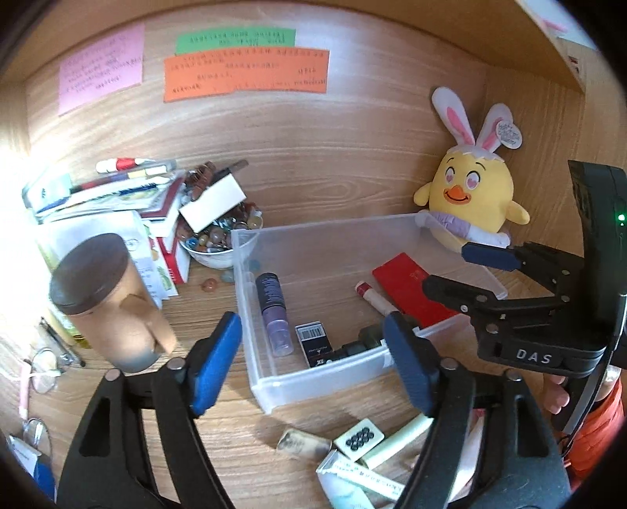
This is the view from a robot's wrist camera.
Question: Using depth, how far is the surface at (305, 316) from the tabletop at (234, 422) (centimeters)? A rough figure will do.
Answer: 13 centimeters

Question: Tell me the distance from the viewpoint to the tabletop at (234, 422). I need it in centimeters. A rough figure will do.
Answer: 16 centimeters

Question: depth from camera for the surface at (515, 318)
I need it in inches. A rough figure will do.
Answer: 3 inches

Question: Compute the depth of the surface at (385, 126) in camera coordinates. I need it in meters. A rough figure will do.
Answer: 0.32 meters

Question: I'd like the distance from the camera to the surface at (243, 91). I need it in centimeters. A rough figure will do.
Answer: 24 centimeters

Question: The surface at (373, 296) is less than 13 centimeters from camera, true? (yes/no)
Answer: no

